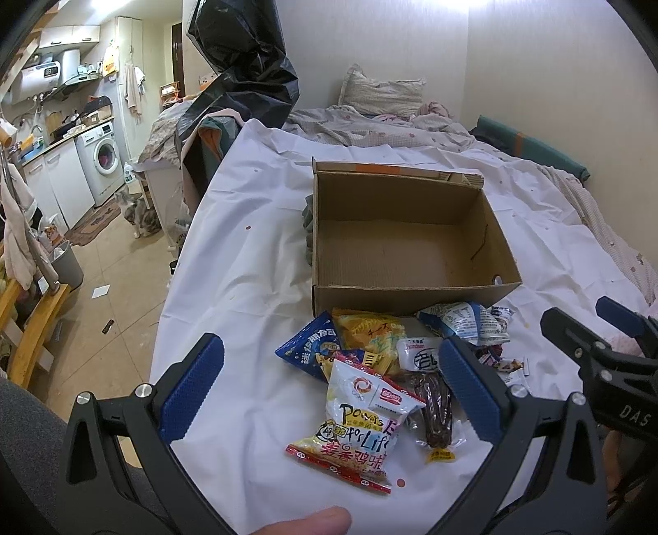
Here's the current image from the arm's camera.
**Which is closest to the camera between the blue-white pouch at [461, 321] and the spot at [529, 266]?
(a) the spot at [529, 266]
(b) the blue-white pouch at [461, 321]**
(b) the blue-white pouch at [461, 321]

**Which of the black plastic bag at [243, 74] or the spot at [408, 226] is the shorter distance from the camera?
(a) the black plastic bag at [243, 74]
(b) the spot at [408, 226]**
(b) the spot at [408, 226]

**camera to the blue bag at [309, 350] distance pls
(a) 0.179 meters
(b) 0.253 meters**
(b) 0.253 meters

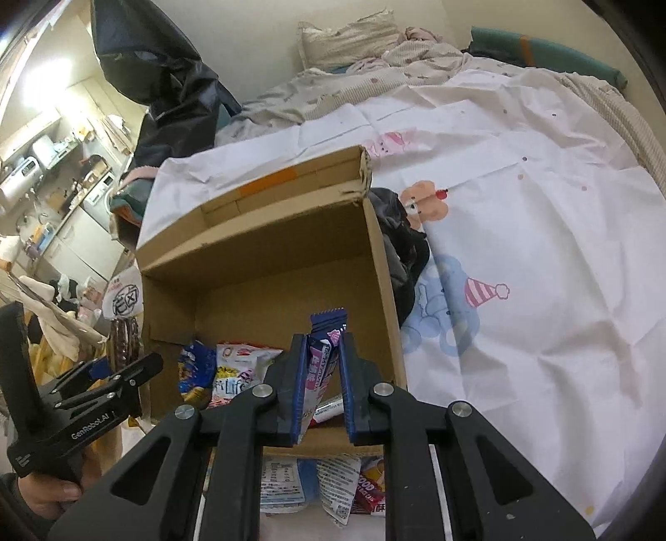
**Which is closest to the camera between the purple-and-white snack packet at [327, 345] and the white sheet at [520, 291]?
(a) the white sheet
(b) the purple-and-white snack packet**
(b) the purple-and-white snack packet

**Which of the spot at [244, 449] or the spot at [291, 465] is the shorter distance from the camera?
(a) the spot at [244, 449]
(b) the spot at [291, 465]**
(a) the spot at [244, 449]

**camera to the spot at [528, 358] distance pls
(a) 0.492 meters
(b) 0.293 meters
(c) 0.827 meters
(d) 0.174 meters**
(d) 0.174 meters

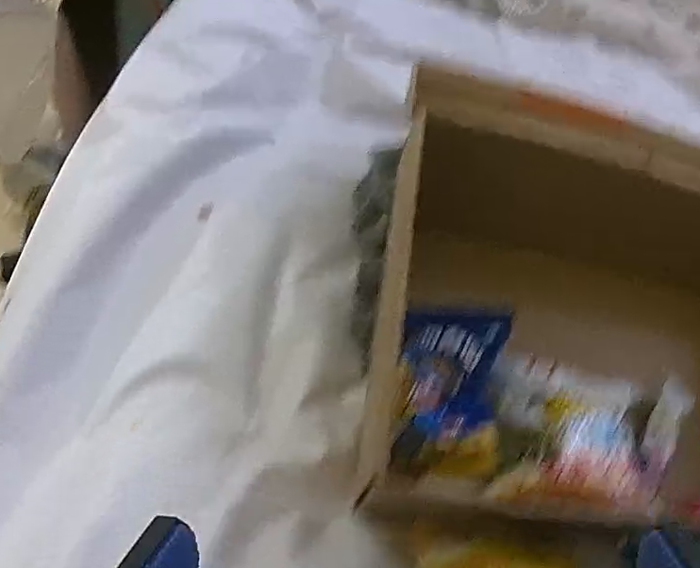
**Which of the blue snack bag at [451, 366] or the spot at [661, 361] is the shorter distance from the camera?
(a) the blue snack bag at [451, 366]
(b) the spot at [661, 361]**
(a) the blue snack bag at [451, 366]

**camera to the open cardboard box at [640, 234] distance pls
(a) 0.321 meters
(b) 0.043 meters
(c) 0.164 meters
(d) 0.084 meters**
(a) 0.321 meters

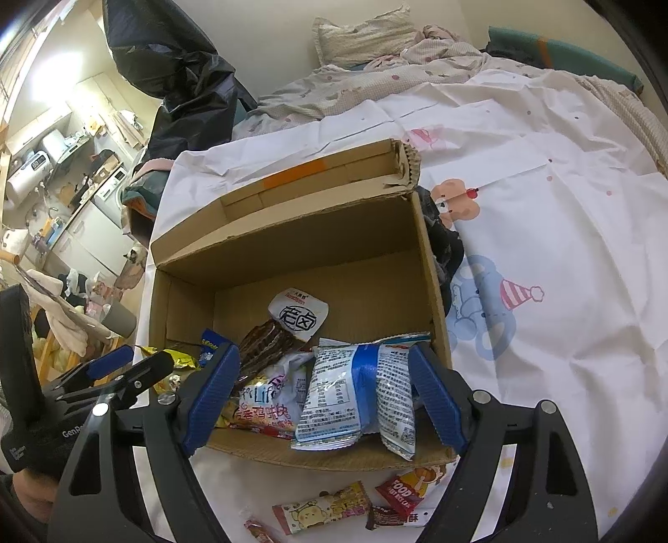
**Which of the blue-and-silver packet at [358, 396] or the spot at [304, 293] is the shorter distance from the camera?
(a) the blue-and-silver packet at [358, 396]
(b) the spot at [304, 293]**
(a) the blue-and-silver packet at [358, 396]

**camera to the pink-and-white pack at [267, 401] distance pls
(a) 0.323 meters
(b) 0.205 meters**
(b) 0.205 meters

